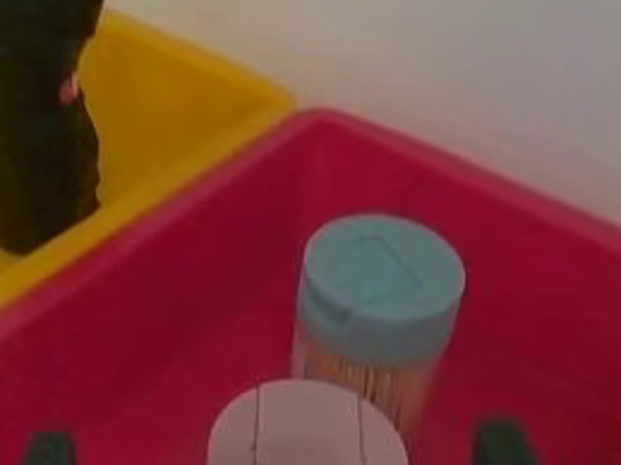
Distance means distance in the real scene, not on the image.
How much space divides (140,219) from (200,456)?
0.084 metres

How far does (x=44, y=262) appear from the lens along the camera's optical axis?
0.942ft

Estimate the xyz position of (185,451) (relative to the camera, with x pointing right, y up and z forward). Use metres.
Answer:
(-0.043, -0.076, 0.322)

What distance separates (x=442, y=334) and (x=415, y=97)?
0.540ft

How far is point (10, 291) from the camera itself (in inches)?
10.82

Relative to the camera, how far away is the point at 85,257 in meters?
0.292

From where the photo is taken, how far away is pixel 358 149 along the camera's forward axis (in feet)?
1.195

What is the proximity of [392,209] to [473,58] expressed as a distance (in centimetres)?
7.7

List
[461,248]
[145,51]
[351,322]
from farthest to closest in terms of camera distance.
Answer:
1. [145,51]
2. [461,248]
3. [351,322]

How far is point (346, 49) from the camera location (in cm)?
42.8

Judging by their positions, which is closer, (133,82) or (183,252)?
(183,252)

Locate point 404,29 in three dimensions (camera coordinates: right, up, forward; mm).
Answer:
(39, 86, 406)

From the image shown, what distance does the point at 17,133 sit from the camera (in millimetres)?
352

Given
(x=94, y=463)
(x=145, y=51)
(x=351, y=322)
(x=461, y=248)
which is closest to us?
(x=351, y=322)

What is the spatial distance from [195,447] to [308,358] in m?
0.066

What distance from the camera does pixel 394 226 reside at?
29.5cm

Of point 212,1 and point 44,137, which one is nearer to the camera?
point 44,137

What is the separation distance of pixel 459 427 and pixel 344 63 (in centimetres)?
17.6

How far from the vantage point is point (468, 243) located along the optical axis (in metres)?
0.351

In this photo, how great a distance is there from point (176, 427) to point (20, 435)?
60 mm

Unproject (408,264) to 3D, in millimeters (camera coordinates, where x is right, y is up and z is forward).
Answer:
(28, -10, 282)

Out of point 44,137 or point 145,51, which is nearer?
point 44,137

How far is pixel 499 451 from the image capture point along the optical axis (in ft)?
0.544
